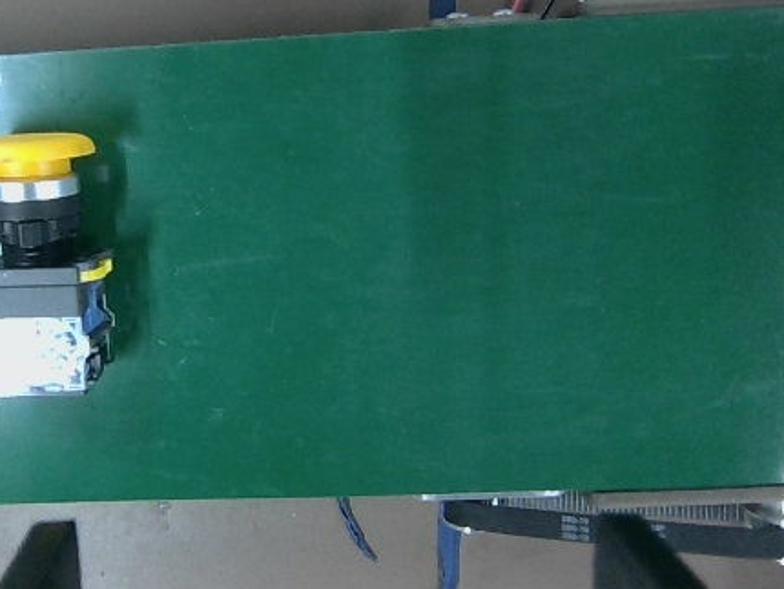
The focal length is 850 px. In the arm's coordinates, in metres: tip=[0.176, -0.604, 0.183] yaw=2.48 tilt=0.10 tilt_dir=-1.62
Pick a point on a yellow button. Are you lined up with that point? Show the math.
Yellow button: pixel (17, 157)
Where the gripper would land: (328, 396)
Gap right in the picture ≈ -0.092 m
Gap up in the picture ≈ 0.079 m
Picture right, in the arm's axes = (cos(yaw), sin(yaw)) = (cos(2.48), sin(2.48)) = (-0.789, 0.614)
Picture up, in the arm's axes = (-sin(yaw), cos(yaw)) = (-0.614, -0.789)
Move = gap right · picture right + gap up · picture up = -0.092 · (-0.789, 0.614) + 0.079 · (-0.614, -0.789) = (0.024, -0.119) m
Target = tip + move = (0.176, -0.604) + (0.024, -0.119) = (0.200, -0.723) m
Length of the move = √(0.024² + (-0.119)²) = 0.121 m
Lined up (within 0.02 m)? 0.121 ≥ 0.02, so no
